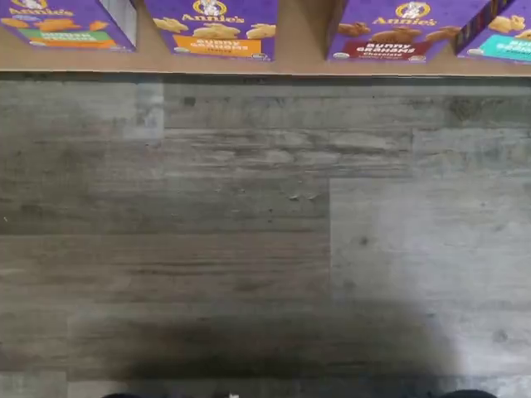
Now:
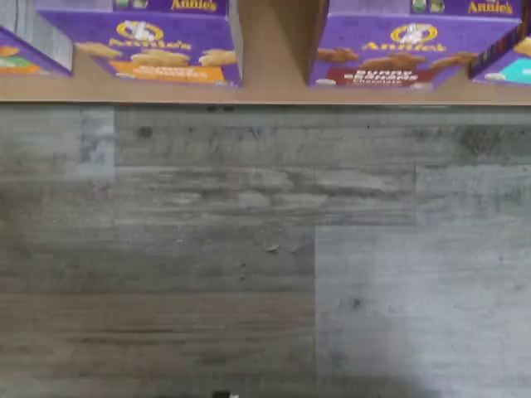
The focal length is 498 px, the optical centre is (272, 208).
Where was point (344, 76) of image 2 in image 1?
[357, 49]
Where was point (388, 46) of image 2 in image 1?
[393, 21]
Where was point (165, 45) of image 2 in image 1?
[224, 19]
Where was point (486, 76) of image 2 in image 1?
[468, 52]
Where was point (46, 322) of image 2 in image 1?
[107, 257]
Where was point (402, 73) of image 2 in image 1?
[403, 46]
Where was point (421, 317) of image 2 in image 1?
[417, 253]
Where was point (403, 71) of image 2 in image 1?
[403, 44]
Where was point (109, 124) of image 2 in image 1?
[160, 94]
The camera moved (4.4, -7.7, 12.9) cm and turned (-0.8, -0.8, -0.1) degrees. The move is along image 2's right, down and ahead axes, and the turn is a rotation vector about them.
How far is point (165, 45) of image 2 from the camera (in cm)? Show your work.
In image 1: (224, 19)
Lens distortion: small
Corrected for the turn = (224, 19) rotated by (0.8, 0.8, 0.1) degrees = (231, 11)
Disparity in x = 231 - 165 = 66 px
Pixels from centre = 231 - 272 = -41 px
Depth = (focal length * move right - pixels from centre * move ahead) / disparity = (498 * 4.4 - (-41) * 12.9) / 66 = (2191.2 - (-528.9)) / 66 = 2720.1 / 66 = 41.2 cm
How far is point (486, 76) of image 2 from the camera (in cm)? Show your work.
In image 1: (468, 52)
Lens distortion: small
Corrected for the turn = (468, 52) rotated by (0.8, 0.8, 0.1) degrees = (477, 44)
Disparity in y = 44 - 76 = -32 px
Pixels from centre = 44 - 208 = -164 px
Depth = (focal length * move down - pixels from centre * move ahead) / disparity = (498 * (-7.7) - (-164) * 12.9) / (-32) = (-3834.6 - (-2115.6)) / (-32) = -1719 / (-32) = 53.7 cm
